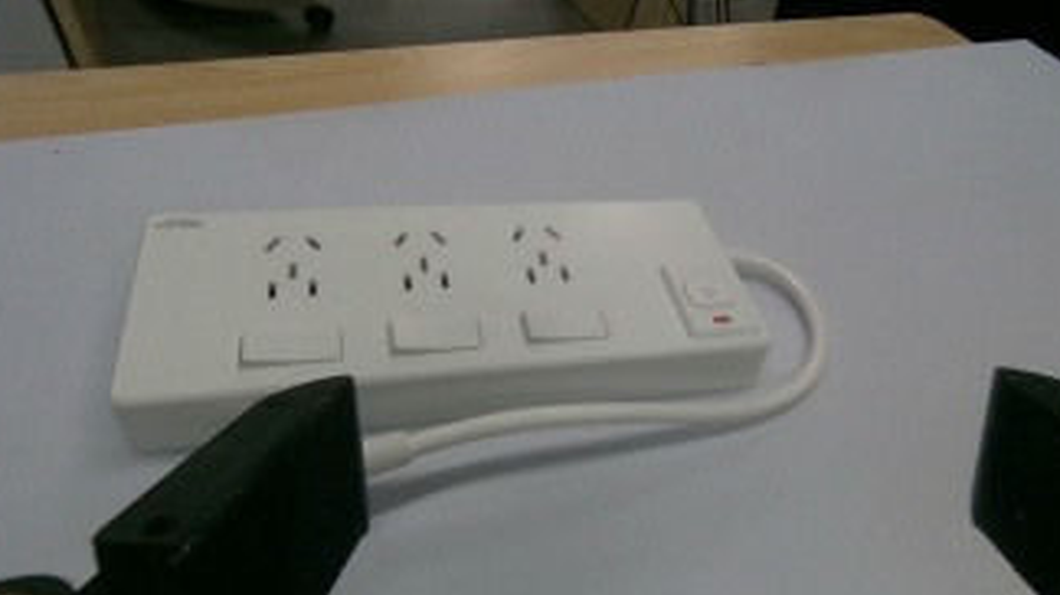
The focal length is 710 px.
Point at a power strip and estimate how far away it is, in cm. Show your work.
Position in the image: (485, 308)
Opposite edges: (127, 333), (758, 315)
Apparent span = √((758 − 127)² + (333 − 315)²) = 631 px
True span ≈ 20.9 cm
Depth = focal length × true span / apparent span = 710 × 20.9 / 631 = 23.5 cm
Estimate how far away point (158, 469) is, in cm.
21.3
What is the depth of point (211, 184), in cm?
30.1
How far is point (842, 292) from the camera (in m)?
0.33
